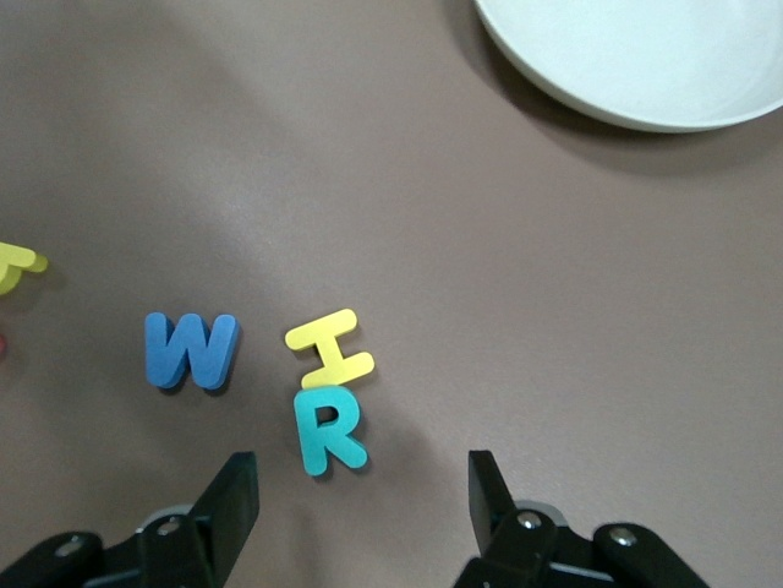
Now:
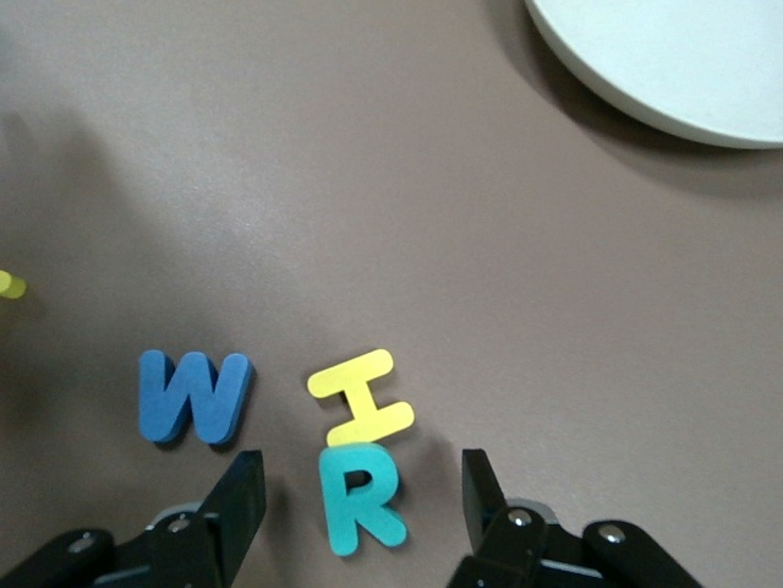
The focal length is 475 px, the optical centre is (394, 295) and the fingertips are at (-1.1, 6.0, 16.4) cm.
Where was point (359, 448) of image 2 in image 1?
[327, 389]
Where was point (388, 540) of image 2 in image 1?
[352, 463]
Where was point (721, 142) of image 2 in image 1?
[646, 129]
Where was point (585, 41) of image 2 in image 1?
[530, 38]
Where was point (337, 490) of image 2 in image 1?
[309, 423]
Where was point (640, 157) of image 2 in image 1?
[580, 142]
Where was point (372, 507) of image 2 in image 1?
[338, 436]
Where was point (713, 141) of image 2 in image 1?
[639, 128]
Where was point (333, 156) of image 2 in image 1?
[307, 146]
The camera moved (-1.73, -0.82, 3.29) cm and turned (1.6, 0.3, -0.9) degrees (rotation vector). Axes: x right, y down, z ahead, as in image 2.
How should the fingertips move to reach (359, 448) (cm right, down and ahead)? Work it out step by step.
Match in image 1: (327, 389)
Lens distortion: small
Corrected for the turn = (327, 389) rotated by (-1.6, -0.3, 0.9) degrees = (322, 402)
Shift in y = 402 - 448 = -46 px
Pixels from centre = 402 - 295 = 107 px
Depth = (focal length × move down - pixels from centre × move ahead) / shift = (475 × (-0.82) - 107 × 3.29) / (-46) = (-389.5 - 352.03) / (-46) = -741.53 / (-46) = 16.1 cm
Right of the camera = (x - centre x) × depth / focal length = (359 - 394) × 16.1 / 475 = -1.2 cm
Down from the camera = (y - centre y) × depth / focal length = (448 - 295) × 16.1 / 475 = 5.2 cm
Offset = (right, down, depth) - fingertips = (-1.2, 5.2, 16.1) - (-1.1, 6.0, 16.4) = (-0.1, -0.8, -0.3) cm
Would closing now pinch that exact spot? yes
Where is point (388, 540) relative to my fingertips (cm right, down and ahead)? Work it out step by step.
Match in image 1: (352, 463)
Lens distortion: small
Corrected for the turn = (352, 463) rotated by (-1.6, -0.3, 0.9) degrees = (346, 477)
Shift in y = 477 - 540 = -63 px
Pixels from centre = 477 - 295 = 182 px
Depth = (focal length × move down - pixels from centre × move ahead) / shift = (475 × (-0.82) - 182 × 3.29) / (-63) = (-389.5 - 598.78) / (-63) = -988.28 / (-63) = 15.7 cm
Right of the camera = (x - centre x) × depth / focal length = (388 - 394) × 15.7 / 475 = -0.2 cm
Down from the camera = (y - centre y) × depth / focal length = (540 - 295) × 15.7 / 475 = 8.1 cm
Offset = (right, down, depth) - fingertips = (-0.2, 8.1, 15.7) - (-1.1, 6.0, 16.4) = (0.9, 2.1, -0.7) cm
Would closing now pinch that exact spot? no
